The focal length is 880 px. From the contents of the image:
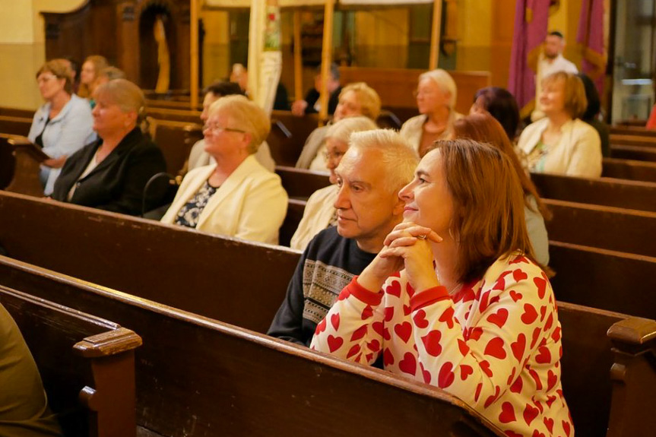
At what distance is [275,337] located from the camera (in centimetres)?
209

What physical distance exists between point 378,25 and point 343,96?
20.4 feet

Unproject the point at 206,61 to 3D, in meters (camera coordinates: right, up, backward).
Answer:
(-1.59, 2.06, -11.50)

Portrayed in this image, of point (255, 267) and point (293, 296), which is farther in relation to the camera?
point (255, 267)

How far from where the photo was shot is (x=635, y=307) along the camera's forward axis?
9.49 ft

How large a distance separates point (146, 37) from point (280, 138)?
3910 millimetres

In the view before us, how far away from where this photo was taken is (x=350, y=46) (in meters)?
11.0

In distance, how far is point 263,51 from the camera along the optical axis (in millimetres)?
6277

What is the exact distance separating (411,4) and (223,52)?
18.1ft

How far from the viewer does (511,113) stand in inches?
164

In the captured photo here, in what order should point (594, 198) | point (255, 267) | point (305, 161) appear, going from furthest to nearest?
point (305, 161), point (594, 198), point (255, 267)

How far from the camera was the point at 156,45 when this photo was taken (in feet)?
33.3

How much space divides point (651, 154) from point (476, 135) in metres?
2.96

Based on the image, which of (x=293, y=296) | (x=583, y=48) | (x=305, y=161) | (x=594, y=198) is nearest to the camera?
(x=293, y=296)

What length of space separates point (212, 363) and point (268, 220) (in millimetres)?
1537

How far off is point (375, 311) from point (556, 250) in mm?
1408

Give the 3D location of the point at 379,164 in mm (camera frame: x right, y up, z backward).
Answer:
(132, 138, -2240)

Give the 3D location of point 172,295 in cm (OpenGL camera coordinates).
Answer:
(-58, -29, -327)

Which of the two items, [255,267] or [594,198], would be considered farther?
[594,198]

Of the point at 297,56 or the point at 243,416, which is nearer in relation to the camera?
the point at 243,416

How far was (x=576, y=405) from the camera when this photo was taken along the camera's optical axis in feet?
7.51

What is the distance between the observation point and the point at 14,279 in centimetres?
259

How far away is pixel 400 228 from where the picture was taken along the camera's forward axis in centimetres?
179
